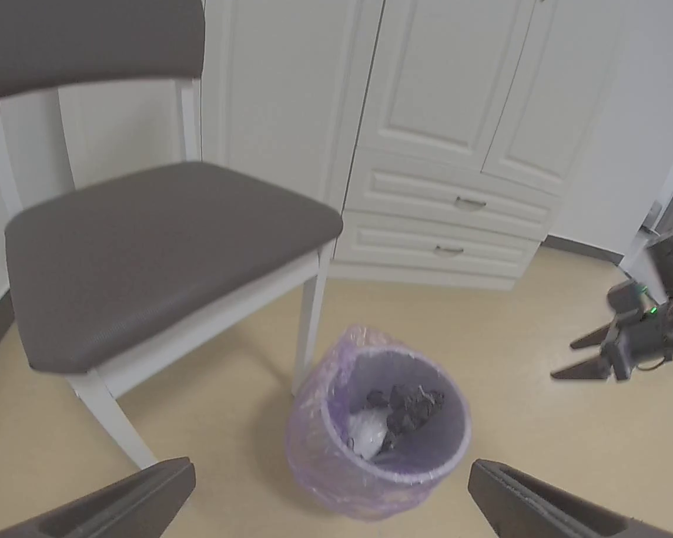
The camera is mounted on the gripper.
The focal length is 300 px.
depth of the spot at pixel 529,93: 30 inches
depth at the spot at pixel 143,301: 9 inches
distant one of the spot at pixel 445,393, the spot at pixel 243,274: the spot at pixel 445,393
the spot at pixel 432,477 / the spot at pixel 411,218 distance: 30 inches
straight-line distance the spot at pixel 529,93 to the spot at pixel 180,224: 38 inches
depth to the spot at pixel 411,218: 38 inches
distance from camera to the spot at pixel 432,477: 12 inches
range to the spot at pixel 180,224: 13 inches
